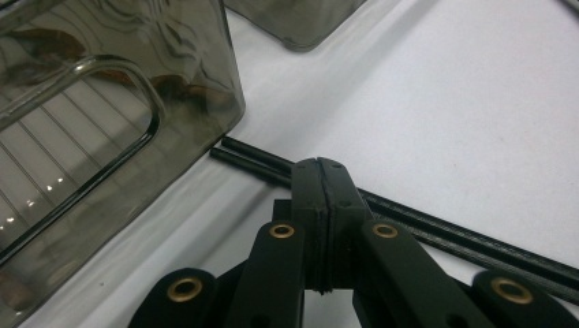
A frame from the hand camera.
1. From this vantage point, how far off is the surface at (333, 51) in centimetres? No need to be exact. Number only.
14
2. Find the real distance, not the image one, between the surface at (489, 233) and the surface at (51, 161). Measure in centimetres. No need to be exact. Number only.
17
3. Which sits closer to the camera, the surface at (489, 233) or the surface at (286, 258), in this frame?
surface at (286, 258)
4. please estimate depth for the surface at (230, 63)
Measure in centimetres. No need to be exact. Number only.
10
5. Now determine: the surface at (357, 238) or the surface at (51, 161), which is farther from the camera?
surface at (51, 161)
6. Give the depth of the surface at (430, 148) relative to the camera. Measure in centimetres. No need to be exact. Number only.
12
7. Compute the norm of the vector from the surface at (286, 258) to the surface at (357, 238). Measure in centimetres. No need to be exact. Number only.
2
